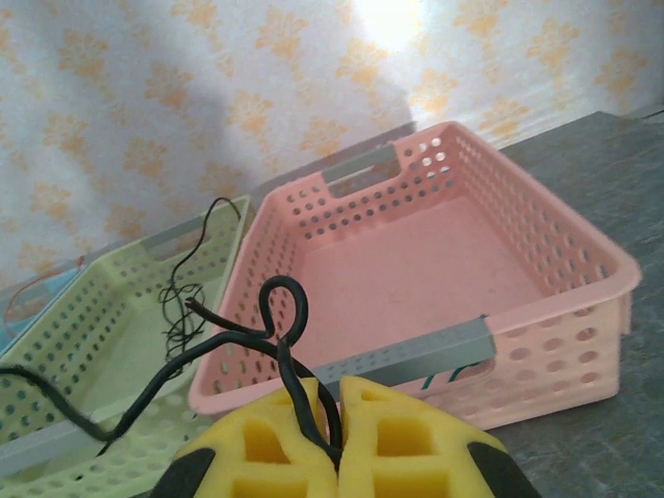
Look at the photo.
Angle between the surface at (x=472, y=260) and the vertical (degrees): 89 degrees
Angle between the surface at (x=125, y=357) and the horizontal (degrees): 1 degree
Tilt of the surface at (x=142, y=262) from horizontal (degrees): 85 degrees
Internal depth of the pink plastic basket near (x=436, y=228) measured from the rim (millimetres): 80 mm
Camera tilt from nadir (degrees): 63 degrees
